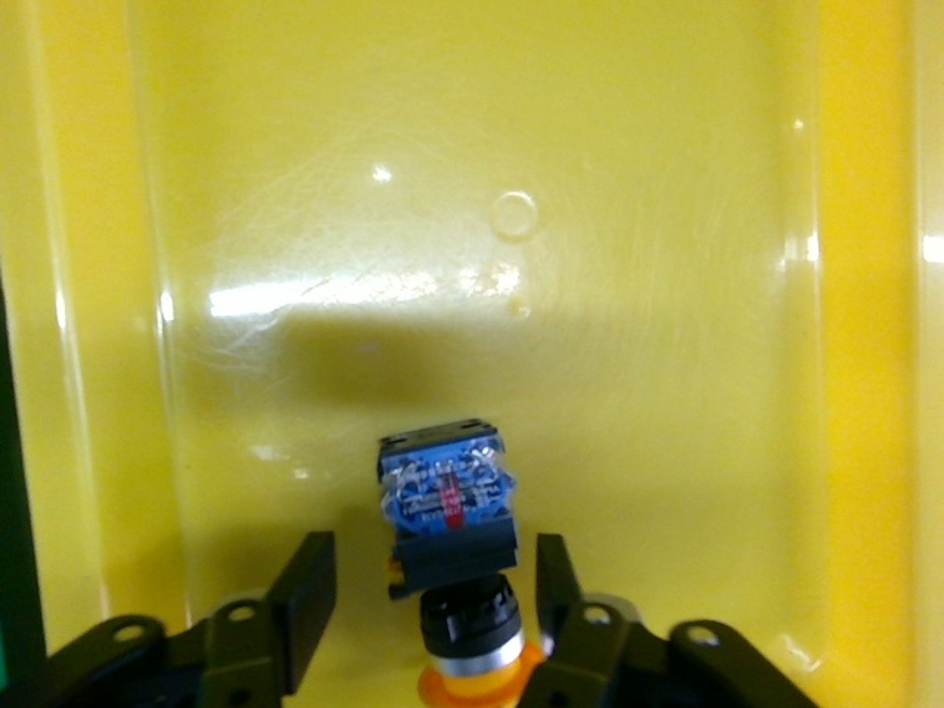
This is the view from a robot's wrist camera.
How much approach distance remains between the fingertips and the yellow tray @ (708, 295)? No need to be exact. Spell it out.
Four centimetres
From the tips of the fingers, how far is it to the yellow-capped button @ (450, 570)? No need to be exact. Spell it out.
One centimetre
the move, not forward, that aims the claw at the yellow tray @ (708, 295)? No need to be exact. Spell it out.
Right nine centimetres / up eight centimetres
